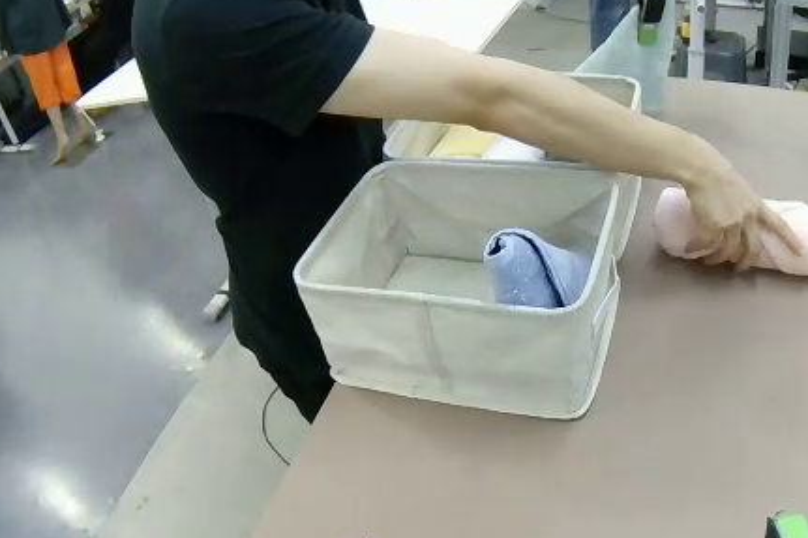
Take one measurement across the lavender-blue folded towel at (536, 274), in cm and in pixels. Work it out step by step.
Actual size ≈ 5.8 cm
Opposite edges: (534, 306), (539, 238)
Size in the image = √((539 - 534)² + (306 - 238)²) = 68 px
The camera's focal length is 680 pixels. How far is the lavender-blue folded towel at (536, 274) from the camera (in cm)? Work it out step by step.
Distance = focal length · actual size / size in the image = 680 · 5.8 / 68 = 58.0 cm
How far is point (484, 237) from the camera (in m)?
0.78
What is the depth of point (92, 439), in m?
1.86
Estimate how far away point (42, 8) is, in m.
2.72
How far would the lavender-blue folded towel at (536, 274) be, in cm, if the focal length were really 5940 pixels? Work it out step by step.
Distance = focal length · actual size / size in the image = 5940 · 5.8 / 68 = 506.6 cm
